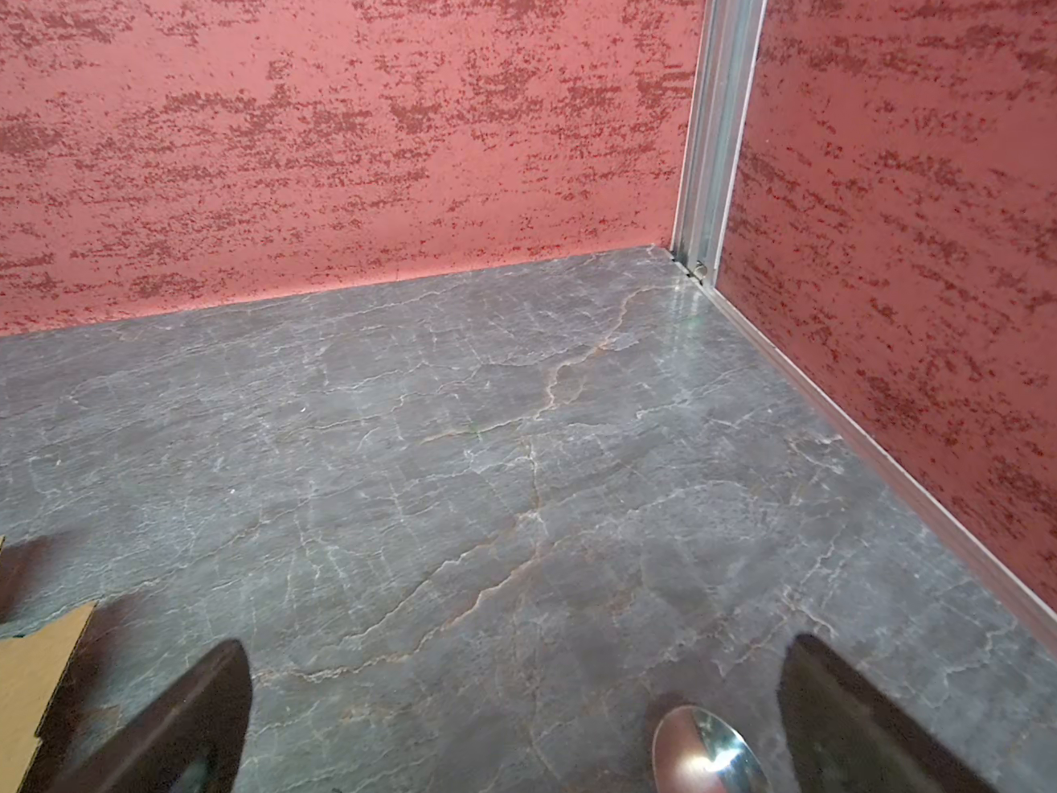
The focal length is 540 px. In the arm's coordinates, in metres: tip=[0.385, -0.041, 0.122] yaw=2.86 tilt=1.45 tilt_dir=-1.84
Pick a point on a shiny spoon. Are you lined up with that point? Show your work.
Shiny spoon: at (715, 778)
Spot straight below the gripper: below the image
Gap right in the image: about 0.058 m
Gap up in the image: about 0.022 m
Image right, in the arm's axes = (cos(yaw), sin(yaw)) = (cos(2.86), sin(2.86)) = (-0.961, 0.278)
Image up, in the arm's axes = (-sin(yaw), cos(yaw)) = (-0.278, -0.961)
Move = gap right * image right + gap up * image up = 0.058 * (-0.961, 0.278) + 0.022 * (-0.278, -0.961) = (-0.062, -0.005) m
New position = tip + move = (0.385, -0.041) + (-0.062, -0.005) = (0.323, -0.046) m
Distance to move = sqrt((-0.062)^2 + (-0.005)^2) = 0.062 m
Lined up (within 0.02 m)? 0.062 >= 0.02, so no
